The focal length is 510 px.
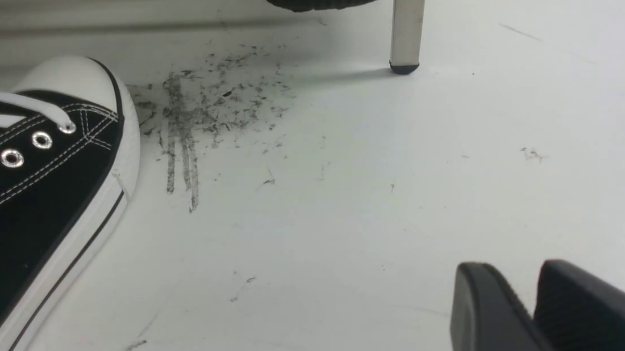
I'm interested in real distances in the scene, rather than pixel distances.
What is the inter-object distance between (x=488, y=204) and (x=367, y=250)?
0.073 meters

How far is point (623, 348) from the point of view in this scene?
3.37 inches

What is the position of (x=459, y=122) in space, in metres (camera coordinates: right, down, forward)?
(0.095, -0.034, 0.335)

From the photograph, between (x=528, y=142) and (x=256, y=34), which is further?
(x=256, y=34)

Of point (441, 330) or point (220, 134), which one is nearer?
point (441, 330)

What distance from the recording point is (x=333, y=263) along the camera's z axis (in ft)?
0.856

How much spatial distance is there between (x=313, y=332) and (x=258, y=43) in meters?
0.259

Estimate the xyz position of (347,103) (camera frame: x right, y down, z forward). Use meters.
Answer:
(0.024, -0.050, 0.355)

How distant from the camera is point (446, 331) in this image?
23.2 cm

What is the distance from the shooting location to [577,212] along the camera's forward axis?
278mm

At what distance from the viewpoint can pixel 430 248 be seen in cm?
26.5

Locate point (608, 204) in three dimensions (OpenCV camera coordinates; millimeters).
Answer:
(158, 16, 281)

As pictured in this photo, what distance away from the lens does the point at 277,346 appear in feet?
0.755

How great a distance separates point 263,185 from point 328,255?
2.50 inches

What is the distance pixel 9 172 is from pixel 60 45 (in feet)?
0.752

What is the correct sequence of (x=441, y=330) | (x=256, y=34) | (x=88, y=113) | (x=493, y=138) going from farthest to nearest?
(x=256, y=34) → (x=493, y=138) → (x=88, y=113) → (x=441, y=330)

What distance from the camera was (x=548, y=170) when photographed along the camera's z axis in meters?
0.302

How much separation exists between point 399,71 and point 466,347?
31.5cm

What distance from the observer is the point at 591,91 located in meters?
0.352

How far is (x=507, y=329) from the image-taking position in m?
0.085

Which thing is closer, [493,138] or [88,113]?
[88,113]

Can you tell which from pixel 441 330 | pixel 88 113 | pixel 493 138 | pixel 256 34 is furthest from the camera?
pixel 256 34

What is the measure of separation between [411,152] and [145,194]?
6.37 inches
